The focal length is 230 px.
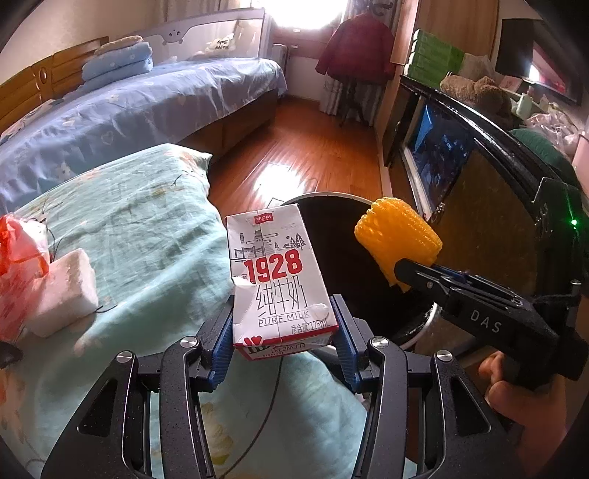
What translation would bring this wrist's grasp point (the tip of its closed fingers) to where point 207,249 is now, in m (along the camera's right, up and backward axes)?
(-0.060, 0.029, -0.041)

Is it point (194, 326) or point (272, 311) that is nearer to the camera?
point (272, 311)

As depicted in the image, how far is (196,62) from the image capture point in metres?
1.19

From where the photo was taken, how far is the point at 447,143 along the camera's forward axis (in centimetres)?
50.9

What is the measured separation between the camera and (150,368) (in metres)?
0.06

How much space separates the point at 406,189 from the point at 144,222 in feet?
2.69

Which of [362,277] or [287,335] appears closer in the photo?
[287,335]

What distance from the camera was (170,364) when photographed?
0.205 ft

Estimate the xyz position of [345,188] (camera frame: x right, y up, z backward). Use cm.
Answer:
(31.5, 27.4, -111.8)

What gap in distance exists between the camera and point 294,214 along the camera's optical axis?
0.13 metres

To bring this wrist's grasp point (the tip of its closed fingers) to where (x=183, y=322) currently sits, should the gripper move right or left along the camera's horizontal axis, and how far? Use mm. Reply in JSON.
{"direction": "left", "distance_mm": 67}

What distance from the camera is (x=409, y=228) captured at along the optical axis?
0.533ft

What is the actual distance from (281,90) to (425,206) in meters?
1.34

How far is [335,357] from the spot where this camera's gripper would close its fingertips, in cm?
6.6

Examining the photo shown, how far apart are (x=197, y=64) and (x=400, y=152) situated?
1.34 metres

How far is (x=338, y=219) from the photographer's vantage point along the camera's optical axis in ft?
0.97

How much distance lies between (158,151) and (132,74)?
4.877ft

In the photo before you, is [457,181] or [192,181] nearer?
[192,181]

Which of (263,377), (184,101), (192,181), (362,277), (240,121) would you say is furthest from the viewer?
(240,121)

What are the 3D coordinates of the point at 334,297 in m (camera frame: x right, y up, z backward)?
(0.025, -0.028, -0.111)

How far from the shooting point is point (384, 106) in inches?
56.81

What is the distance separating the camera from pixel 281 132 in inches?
58.70

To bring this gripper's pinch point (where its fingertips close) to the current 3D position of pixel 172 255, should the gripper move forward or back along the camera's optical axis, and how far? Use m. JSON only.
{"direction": "forward", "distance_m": 0.035}

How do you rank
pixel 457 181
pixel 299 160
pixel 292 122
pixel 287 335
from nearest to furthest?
pixel 287 335
pixel 457 181
pixel 299 160
pixel 292 122

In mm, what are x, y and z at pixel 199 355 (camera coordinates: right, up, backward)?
(-31, -42, -72)

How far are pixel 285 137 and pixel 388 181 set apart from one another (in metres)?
0.79

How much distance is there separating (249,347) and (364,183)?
1.25 metres
